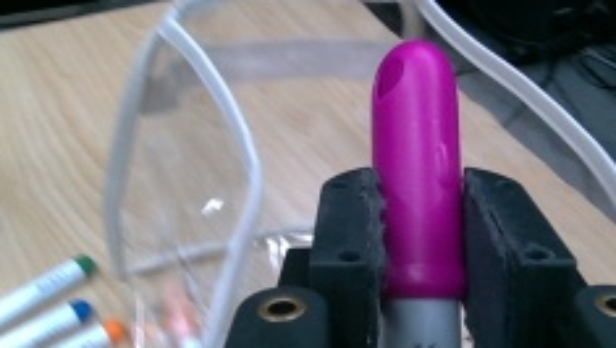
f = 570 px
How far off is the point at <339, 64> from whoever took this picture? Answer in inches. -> 13.9 in.
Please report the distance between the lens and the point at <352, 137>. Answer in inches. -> 20.6 in.
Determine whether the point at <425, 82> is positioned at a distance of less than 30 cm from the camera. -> Yes.
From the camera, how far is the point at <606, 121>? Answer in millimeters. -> 1626 mm.
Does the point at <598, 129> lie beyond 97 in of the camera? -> No.
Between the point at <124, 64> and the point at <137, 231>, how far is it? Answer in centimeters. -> 20.1 cm.
